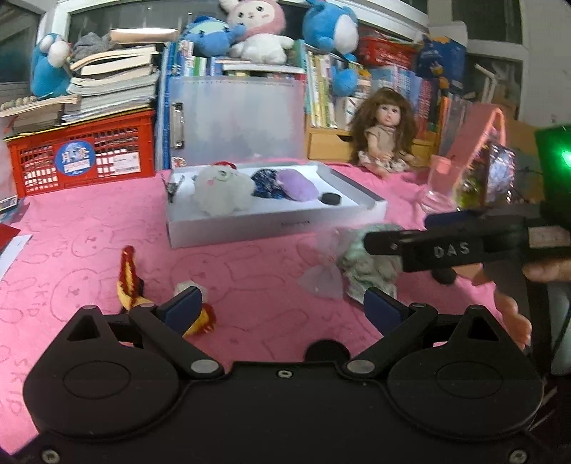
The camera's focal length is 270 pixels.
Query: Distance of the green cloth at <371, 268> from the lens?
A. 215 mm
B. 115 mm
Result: A. 215 mm
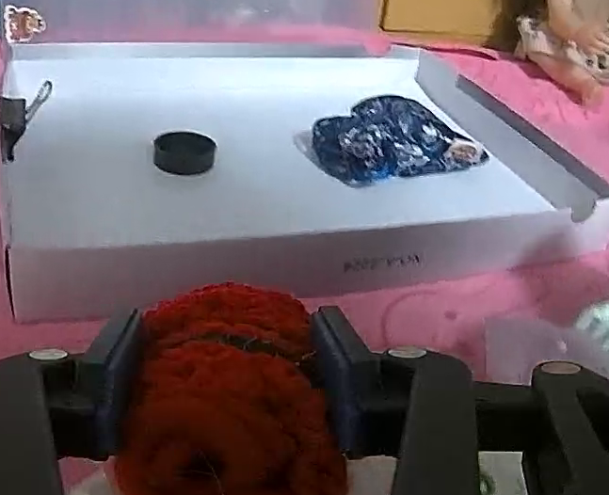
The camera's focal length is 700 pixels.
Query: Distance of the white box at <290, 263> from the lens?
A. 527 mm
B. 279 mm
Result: B. 279 mm
